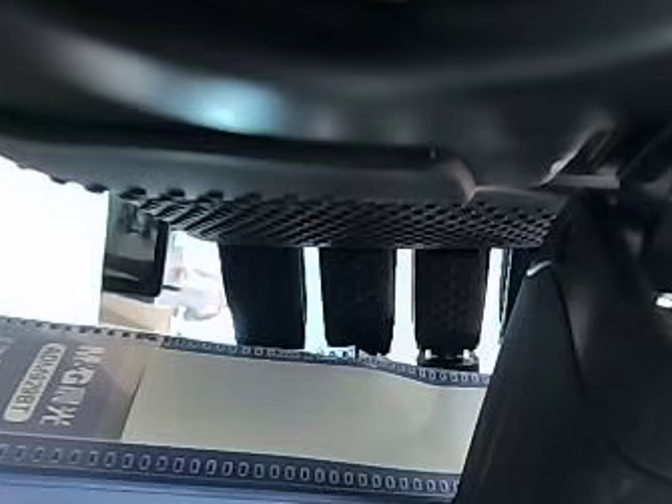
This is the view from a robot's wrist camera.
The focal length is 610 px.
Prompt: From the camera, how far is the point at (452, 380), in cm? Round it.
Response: 11 centimeters

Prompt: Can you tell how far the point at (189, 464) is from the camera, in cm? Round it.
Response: 10 centimeters

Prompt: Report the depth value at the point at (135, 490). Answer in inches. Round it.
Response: 4 inches

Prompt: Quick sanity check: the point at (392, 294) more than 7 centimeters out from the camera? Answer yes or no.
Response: yes

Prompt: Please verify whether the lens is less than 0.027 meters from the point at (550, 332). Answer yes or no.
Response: no

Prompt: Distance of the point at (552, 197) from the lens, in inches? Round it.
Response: 3 inches

